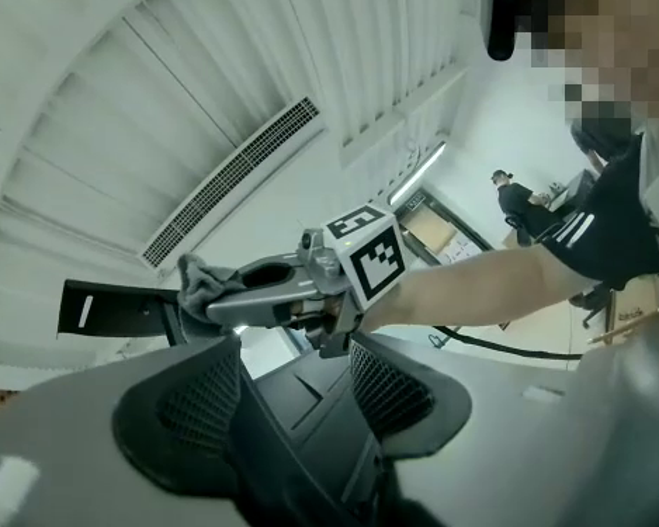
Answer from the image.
Guess how far the surface at [194, 62] is from the lens. Answer in a sentence. The range from the camera to the surface at [194, 62] is 608 mm.
Compute the depth of the surface at [415, 56] in camera coordinates. Answer in a sentence. From the viewpoint of this photo, the surface at [415, 56] is 1464 mm away.
What's the range from the camera to the surface at [323, 83]? Answer in a sentence. The depth of the surface at [323, 83] is 1188 mm.
Camera-to-surface at [297, 106] range? Answer in a sentence. The surface at [297, 106] has a depth from the camera of 968 mm.
For this photo, is the surface at [451, 232] or the surface at [129, 255] closer to the camera? Answer in a sentence. The surface at [451, 232] and the surface at [129, 255] differ in depth, and the closer of them is the surface at [129, 255].
